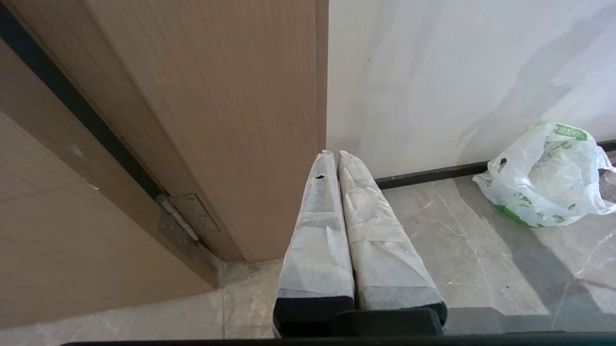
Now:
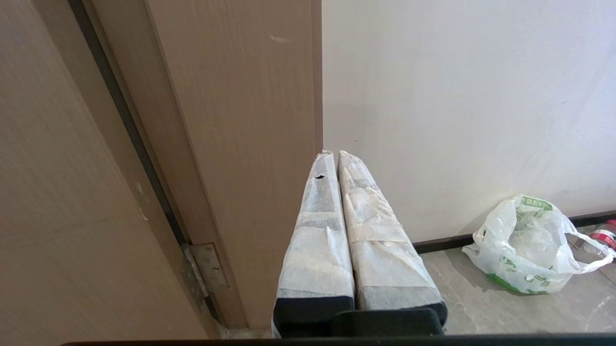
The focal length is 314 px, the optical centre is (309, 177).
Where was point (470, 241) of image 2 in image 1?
[483, 169]
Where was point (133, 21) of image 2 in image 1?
out of view
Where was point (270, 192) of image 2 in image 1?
[257, 142]
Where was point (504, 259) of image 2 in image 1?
[520, 195]
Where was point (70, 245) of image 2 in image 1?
[7, 218]
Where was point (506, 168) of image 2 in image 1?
[545, 91]
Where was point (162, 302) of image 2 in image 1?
[144, 258]
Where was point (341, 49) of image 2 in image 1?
out of view
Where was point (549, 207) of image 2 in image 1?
[584, 137]
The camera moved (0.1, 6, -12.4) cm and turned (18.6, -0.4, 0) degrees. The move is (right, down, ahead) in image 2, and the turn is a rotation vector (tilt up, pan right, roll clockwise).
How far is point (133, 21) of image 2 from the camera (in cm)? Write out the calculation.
Same point in image 1: out of view, so can't triangulate
Depth ≈ 35.8 cm
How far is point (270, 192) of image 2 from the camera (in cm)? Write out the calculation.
Same point in image 1: (257, 142)
Lens distortion: small
With the camera's turn undone = (257, 142) rotated by (-18.6, 0.4, 0) degrees = (258, 245)
Shift in y = 245 - 192 = 53 px
Pixels from centre = 245 - 177 = 68 px
Depth = (focal length × move down - pixels from centre × move ahead) / shift = (314 × 6 - 68 × (-12.4)) / 53 = (1884 - (-843.2)) / 53 = 2727.2 / 53 = 51.5 cm
